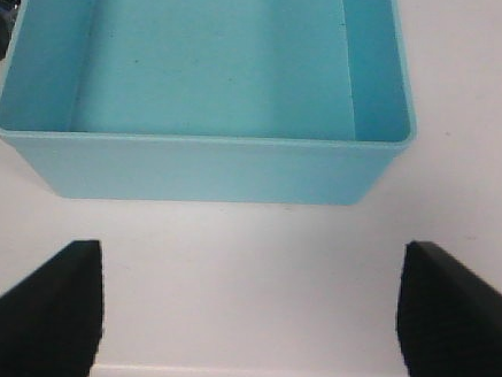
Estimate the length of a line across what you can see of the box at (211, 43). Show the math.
Physical size ≈ 23.4 cm
Opposite edges: (13, 43), (401, 43)
Size in the image = 401 − 13 = 388 px
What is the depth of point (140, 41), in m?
0.466
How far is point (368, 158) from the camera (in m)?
0.326
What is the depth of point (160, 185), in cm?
37.3
